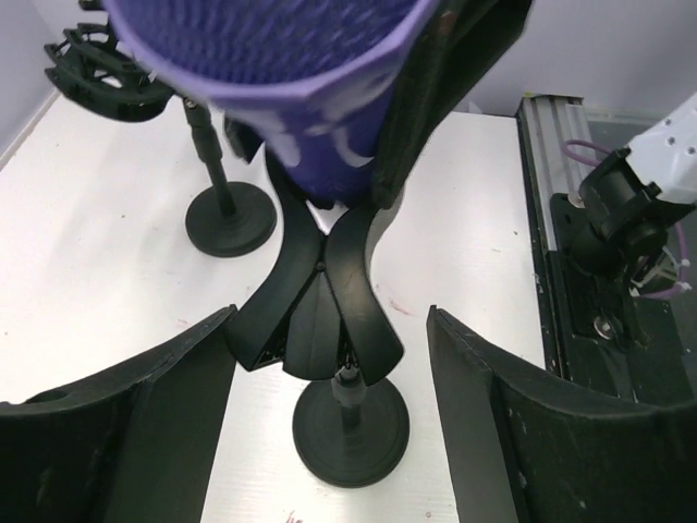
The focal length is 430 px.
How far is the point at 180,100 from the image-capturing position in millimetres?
651

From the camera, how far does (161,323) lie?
0.46 meters

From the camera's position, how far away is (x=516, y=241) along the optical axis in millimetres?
526

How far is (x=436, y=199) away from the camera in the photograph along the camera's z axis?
1.830ft

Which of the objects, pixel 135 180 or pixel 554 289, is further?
pixel 135 180

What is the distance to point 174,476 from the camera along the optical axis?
9.5cm

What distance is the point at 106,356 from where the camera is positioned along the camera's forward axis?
43.7 cm

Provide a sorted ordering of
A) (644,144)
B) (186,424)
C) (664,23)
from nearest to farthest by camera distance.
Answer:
(186,424) → (644,144) → (664,23)

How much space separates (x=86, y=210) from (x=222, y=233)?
0.19 m

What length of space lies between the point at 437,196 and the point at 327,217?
1.473 feet

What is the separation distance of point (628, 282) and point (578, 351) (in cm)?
10.0

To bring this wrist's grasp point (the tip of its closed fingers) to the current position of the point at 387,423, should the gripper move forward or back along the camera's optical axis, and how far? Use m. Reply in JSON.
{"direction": "forward", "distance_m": 0.252}

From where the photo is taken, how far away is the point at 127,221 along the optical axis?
0.53 m

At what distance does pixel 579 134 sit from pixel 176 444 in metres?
0.70

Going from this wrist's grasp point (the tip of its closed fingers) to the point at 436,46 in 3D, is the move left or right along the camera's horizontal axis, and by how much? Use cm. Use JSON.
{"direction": "right", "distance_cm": 2.4}

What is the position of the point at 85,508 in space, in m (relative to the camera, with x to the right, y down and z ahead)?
(-0.042, 0.038, 0.067)

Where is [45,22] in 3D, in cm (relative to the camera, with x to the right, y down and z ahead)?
(-47.0, -37.4, 64.8)

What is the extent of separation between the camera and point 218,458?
0.39m

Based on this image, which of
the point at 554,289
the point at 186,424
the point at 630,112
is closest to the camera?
the point at 186,424

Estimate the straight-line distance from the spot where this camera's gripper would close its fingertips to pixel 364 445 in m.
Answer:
0.28

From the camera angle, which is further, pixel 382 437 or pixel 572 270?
pixel 572 270

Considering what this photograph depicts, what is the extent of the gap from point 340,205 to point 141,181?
0.52 metres

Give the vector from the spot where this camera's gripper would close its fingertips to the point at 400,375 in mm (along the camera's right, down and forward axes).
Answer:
(56, 92, 285)

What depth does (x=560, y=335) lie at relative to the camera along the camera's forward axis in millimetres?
463

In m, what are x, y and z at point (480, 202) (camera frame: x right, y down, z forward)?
(0.169, -0.084, 0.557)

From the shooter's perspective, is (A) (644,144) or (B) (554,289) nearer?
(A) (644,144)

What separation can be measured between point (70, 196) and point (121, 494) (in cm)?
59.0
